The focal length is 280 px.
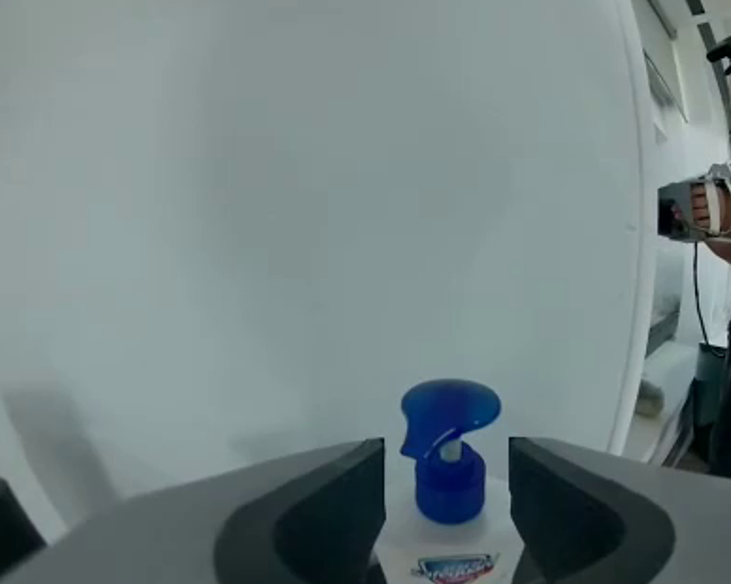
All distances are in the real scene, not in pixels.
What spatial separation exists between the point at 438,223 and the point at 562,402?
237 mm

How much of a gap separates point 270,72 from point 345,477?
16.8 centimetres

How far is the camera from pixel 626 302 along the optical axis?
28.2 centimetres

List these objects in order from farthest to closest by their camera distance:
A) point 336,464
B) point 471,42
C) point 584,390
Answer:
point 584,390 → point 471,42 → point 336,464

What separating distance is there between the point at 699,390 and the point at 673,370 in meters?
0.16

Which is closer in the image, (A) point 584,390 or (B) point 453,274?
(B) point 453,274

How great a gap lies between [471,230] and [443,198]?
29 millimetres

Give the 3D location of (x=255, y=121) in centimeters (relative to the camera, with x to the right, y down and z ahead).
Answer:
(-5.4, -7.7, 12.4)

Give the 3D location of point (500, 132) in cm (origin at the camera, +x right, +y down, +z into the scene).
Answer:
(9.0, -11.8, 17.4)

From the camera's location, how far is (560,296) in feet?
0.71

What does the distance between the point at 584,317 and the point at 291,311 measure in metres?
0.28

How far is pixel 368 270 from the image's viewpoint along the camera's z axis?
0.15 m

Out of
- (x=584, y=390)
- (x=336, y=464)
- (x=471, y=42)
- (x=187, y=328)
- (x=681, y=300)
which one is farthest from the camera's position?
(x=681, y=300)

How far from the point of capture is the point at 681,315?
1031 mm

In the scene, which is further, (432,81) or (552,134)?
(552,134)

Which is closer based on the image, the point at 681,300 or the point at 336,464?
the point at 336,464

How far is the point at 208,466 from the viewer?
0.425 ft

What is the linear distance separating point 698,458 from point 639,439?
800mm

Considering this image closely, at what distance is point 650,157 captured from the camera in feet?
0.90

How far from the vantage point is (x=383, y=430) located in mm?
163

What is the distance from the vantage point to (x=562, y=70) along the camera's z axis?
194mm

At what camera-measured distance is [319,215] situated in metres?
0.14

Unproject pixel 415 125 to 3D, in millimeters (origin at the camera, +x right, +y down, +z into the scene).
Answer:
(24, -97, 152)
